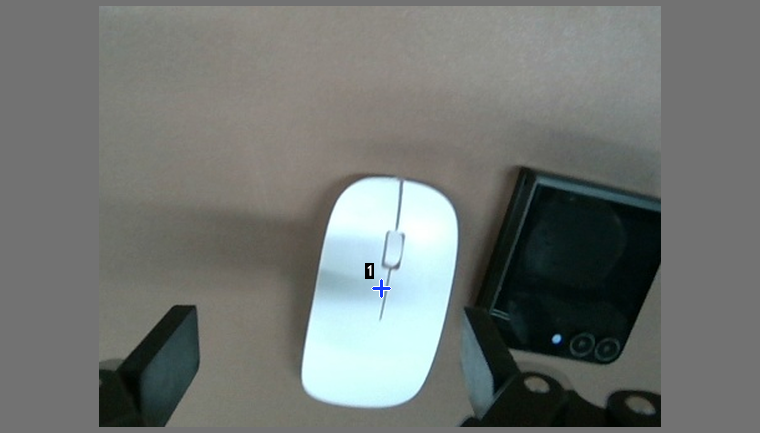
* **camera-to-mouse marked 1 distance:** 197 mm
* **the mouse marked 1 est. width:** 56 mm
